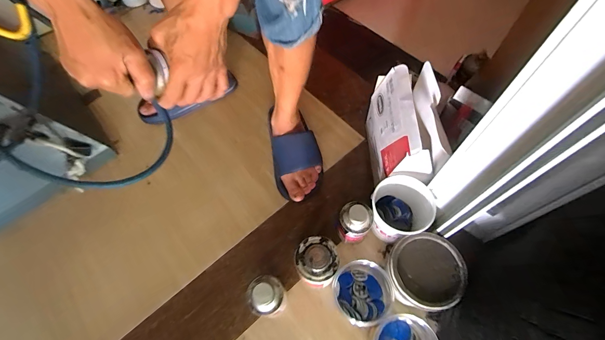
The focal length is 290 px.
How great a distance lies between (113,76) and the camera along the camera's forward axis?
359 mm

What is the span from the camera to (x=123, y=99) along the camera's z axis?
0.862 metres

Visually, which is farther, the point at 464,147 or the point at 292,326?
the point at 292,326

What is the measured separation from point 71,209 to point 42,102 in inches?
10.23

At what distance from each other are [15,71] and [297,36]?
694 millimetres

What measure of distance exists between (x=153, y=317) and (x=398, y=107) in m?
0.662

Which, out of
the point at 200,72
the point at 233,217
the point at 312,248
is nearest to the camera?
the point at 200,72

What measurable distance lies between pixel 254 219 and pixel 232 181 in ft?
0.398

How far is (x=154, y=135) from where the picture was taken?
33.26 inches

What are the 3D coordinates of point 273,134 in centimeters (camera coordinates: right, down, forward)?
(-7.0, -8.5, 70.2)

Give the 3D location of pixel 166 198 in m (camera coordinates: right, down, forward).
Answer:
(-0.335, 0.070, 0.719)

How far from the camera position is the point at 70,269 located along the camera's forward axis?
650 mm

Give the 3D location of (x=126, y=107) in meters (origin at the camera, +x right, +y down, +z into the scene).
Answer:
(-0.517, -0.184, 0.855)

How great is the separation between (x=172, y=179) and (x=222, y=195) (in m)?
0.142

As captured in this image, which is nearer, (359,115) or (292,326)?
(292,326)

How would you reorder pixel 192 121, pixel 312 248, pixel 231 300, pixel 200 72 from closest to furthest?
pixel 200 72 < pixel 312 248 < pixel 231 300 < pixel 192 121

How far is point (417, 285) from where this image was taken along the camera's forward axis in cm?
49.5

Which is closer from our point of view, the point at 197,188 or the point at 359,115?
the point at 197,188

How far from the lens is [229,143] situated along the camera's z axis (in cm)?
78.8

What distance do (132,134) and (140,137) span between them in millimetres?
24

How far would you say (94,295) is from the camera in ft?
2.033

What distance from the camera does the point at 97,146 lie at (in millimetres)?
749

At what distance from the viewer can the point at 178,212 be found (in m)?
0.702
